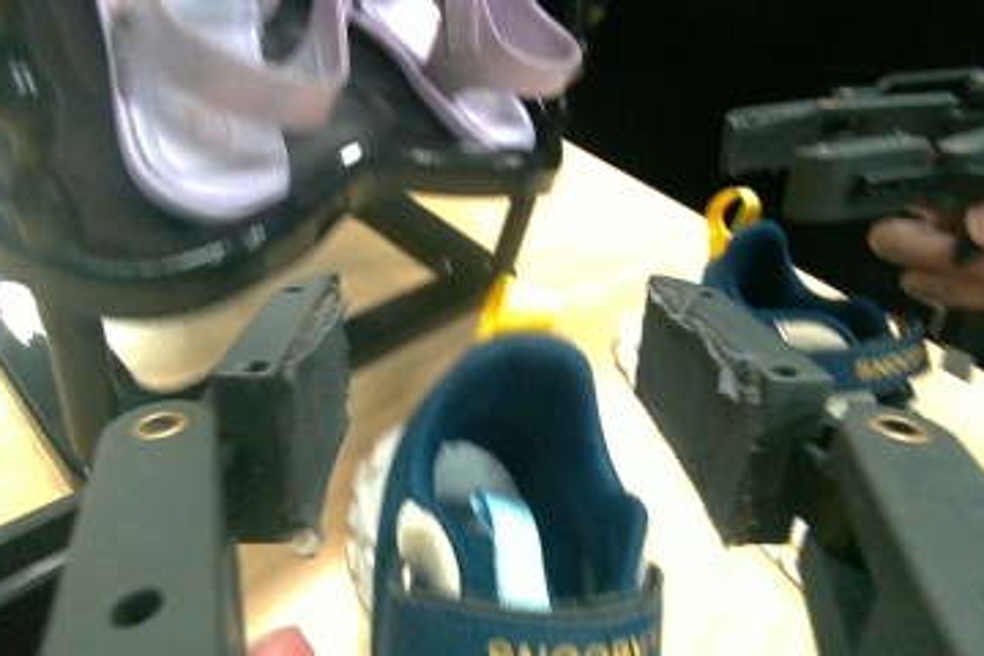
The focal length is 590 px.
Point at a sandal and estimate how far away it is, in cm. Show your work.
Location: (209, 102)
Endpoints: (116, 110), (329, 110)
Size in the image = 329 - 116 = 213 px
Physical size ≈ 6.5 cm
Depth = focal length * physical size / size in the image = 590 * 6.5 / 213 = 18.0 cm
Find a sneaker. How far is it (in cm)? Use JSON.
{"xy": [865, 345], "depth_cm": 24.9}
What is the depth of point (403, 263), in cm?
38.6
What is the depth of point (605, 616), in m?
0.13
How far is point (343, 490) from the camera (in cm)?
24.7
